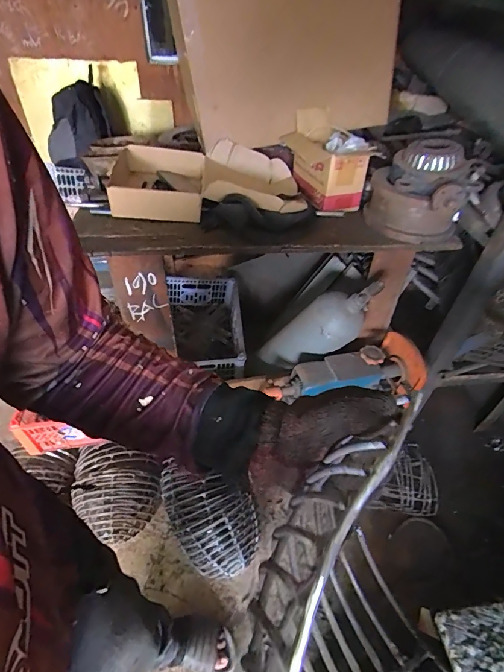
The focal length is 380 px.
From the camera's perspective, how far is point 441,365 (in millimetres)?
1096

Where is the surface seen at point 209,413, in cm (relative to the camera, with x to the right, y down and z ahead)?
(-3.4, 6.1, 30.0)

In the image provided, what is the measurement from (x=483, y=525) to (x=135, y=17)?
200.0cm

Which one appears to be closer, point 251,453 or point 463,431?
point 251,453

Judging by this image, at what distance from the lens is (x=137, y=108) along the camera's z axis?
5.212ft

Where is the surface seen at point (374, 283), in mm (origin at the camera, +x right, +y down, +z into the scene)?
(298, -127, 920)

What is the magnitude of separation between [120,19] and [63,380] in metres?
1.573

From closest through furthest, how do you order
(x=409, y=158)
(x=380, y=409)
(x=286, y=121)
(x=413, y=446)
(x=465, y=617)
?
(x=380, y=409)
(x=465, y=617)
(x=409, y=158)
(x=286, y=121)
(x=413, y=446)

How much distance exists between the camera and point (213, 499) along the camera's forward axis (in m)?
1.048

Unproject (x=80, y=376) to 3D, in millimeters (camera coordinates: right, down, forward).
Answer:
(-138, 32, 305)

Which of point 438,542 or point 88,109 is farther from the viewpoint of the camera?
point 88,109

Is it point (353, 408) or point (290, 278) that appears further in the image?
point (290, 278)

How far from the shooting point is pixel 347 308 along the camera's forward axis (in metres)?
0.996

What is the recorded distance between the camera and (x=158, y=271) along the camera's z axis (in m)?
0.880

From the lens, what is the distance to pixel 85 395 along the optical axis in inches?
11.97

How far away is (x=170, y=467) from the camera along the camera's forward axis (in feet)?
3.729

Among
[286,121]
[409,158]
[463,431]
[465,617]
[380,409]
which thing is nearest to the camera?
[380,409]

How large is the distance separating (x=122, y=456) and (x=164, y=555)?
0.302m

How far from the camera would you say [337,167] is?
890mm

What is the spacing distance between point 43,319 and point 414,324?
1.161 meters

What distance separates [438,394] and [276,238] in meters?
1.023

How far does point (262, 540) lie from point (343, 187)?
3.254 feet

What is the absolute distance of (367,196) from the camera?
1.033 meters
